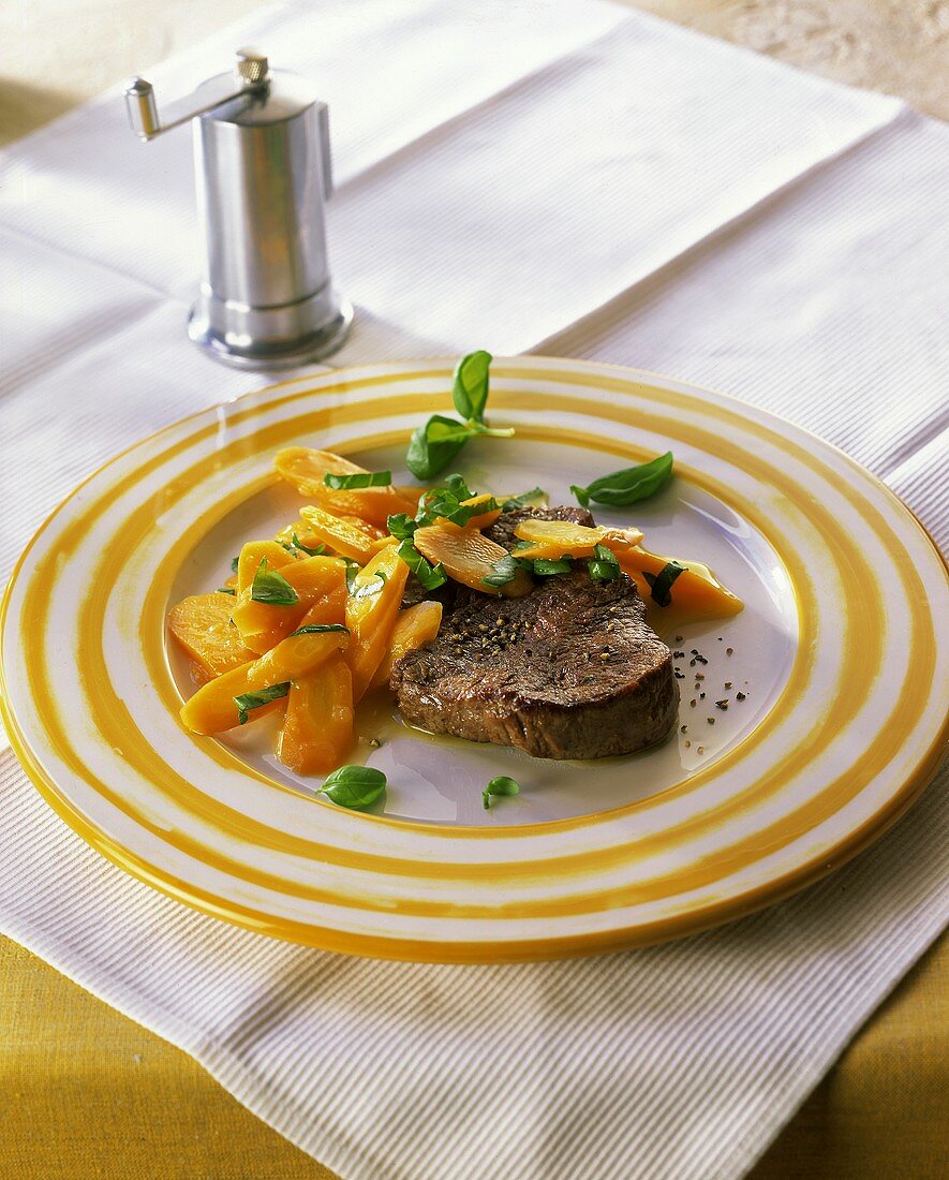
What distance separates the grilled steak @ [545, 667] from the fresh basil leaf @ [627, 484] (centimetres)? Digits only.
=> 9.6
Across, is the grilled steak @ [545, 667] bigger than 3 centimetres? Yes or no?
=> yes
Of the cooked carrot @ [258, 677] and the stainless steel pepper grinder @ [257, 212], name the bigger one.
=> stainless steel pepper grinder
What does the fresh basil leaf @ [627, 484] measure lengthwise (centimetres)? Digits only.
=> 3.1
